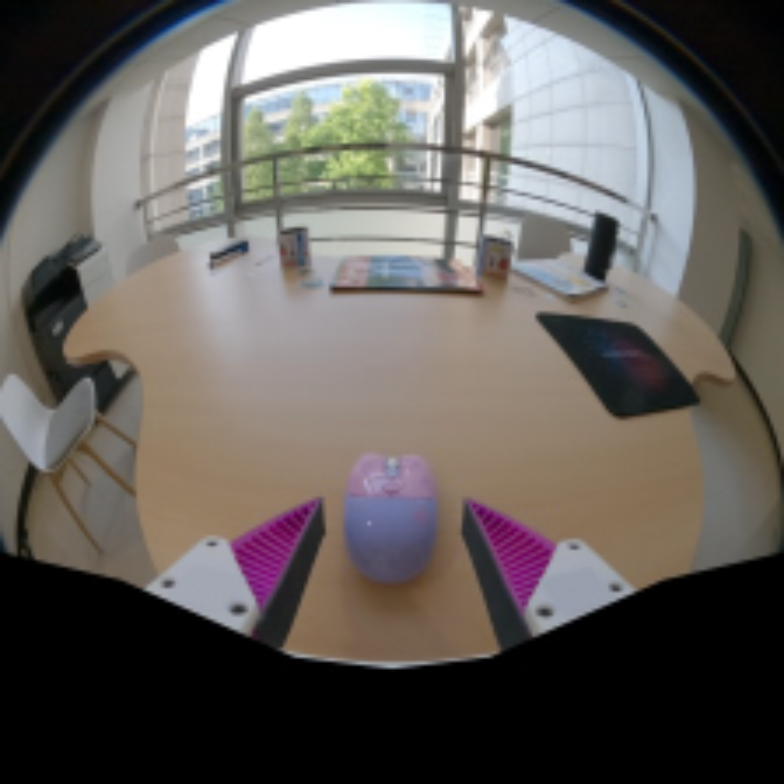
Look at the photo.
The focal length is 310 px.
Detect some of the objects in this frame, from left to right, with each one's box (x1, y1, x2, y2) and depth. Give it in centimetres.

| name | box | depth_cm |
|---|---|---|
| colorful desk mat | [329, 256, 483, 294] | 56.0 |
| purple computer mouse | [343, 455, 438, 584] | 18.0 |
| white notebook | [511, 259, 606, 298] | 63.6 |
| white chair | [518, 214, 570, 259] | 127.9 |
| black mouse pad | [536, 315, 700, 416] | 37.9 |
| black cylindrical speaker | [584, 214, 620, 280] | 62.1 |

